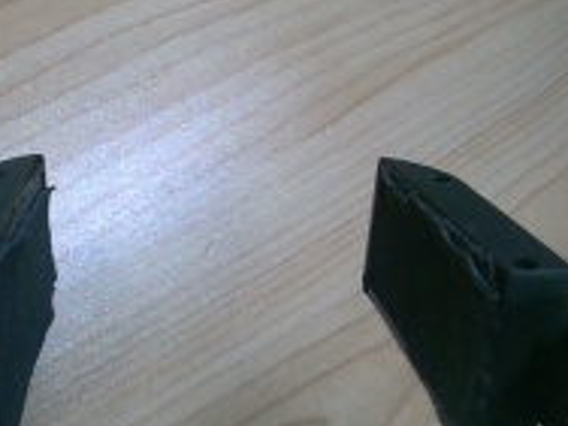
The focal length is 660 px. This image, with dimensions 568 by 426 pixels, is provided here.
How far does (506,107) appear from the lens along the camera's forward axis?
0.702 feet

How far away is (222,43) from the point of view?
16.9cm

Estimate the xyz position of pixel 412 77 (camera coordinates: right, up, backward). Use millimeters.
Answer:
(36, 39, -199)

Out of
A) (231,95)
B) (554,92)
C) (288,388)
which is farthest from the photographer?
(554,92)

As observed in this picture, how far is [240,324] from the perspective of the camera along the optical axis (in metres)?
0.136

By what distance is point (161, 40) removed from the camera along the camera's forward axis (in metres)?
0.160

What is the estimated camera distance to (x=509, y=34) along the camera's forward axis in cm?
23.3

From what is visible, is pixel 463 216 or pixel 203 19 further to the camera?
pixel 203 19

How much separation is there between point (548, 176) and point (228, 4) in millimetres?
106

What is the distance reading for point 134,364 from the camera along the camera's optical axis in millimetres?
121

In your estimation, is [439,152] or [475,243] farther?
[439,152]

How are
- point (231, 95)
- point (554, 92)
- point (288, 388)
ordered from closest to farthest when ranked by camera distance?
point (288, 388)
point (231, 95)
point (554, 92)

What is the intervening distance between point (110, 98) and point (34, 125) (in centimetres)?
2.0

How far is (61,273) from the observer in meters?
0.122

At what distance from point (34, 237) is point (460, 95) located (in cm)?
15.1

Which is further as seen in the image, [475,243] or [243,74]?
[243,74]

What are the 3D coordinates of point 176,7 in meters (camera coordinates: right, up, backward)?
(-0.028, 0.053, -0.167)

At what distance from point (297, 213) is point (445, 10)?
10.4cm

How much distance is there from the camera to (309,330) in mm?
144

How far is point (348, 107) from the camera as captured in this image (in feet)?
0.594

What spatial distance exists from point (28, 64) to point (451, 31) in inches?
5.39

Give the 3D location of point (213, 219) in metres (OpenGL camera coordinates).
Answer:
(-0.016, -0.001, -0.144)

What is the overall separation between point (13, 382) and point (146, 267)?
0.052 meters
